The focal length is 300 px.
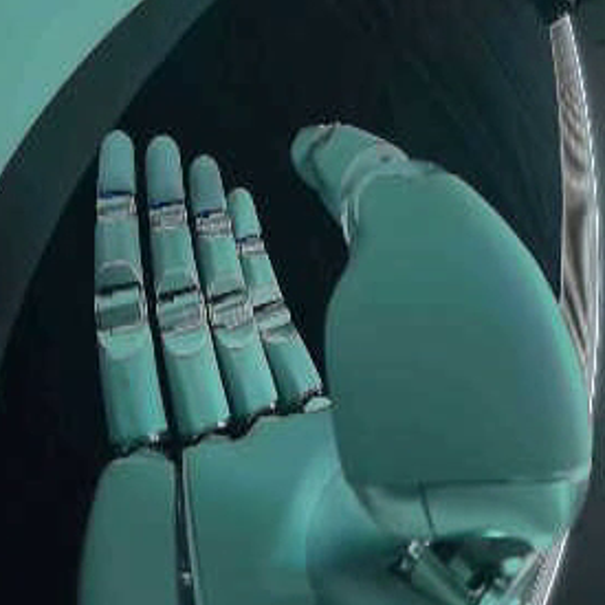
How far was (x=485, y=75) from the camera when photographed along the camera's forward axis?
989mm

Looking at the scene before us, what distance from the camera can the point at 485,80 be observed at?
0.986 metres

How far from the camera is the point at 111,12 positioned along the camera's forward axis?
12.0cm

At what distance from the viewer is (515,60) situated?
1.160 m

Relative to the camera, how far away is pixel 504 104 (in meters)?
1.063

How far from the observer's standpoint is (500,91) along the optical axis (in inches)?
41.38

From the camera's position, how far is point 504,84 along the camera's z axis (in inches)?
42.43

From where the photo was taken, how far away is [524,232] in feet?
3.671
